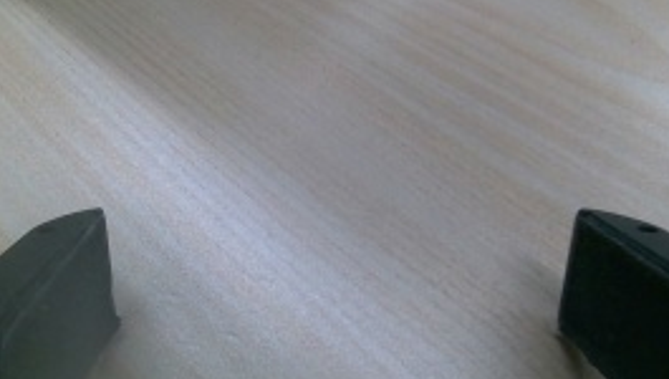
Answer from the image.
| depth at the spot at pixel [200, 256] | 0.132 m |
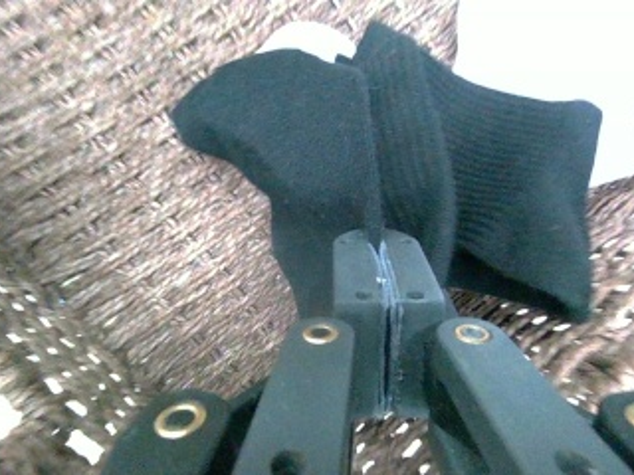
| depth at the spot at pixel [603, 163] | 0.183 m |
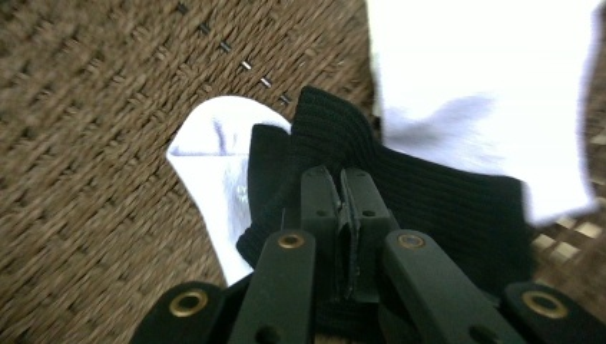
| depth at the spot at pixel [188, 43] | 0.143 m |
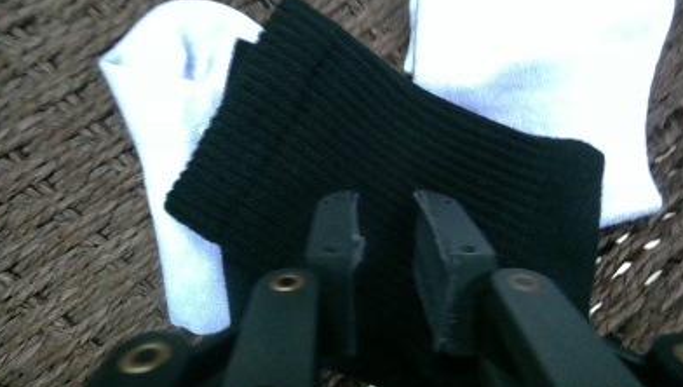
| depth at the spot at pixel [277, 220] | 0.095 m |
